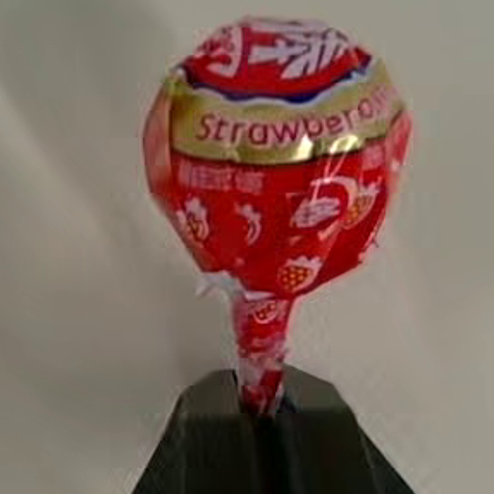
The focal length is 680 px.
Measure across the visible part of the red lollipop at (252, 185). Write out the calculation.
True size ≈ 2.8 cm
Endpoints: (147, 117), (364, 259)
Size in pixels = √((364 − 147)² + (259 − 117)²) = 259 px
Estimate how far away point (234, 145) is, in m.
0.067
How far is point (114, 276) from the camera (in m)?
0.103
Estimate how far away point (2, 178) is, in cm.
10.1
